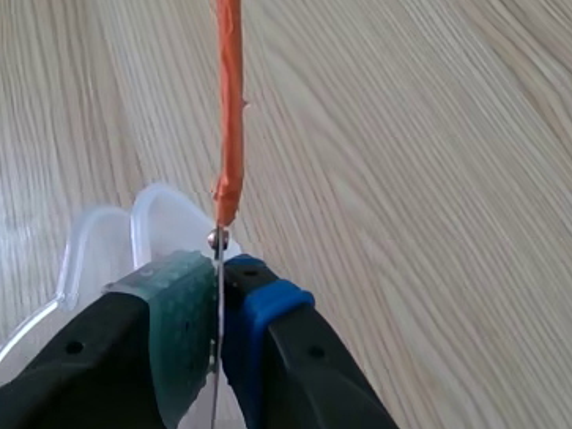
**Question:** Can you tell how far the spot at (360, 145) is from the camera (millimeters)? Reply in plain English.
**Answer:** Looks like 270 millimetres.

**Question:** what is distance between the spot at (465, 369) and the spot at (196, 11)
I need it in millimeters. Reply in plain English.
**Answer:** ~231 millimetres

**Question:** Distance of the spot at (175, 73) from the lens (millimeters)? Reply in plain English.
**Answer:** It's about 320 millimetres away.

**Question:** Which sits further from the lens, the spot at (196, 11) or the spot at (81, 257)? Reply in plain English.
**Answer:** It's the spot at (196, 11).

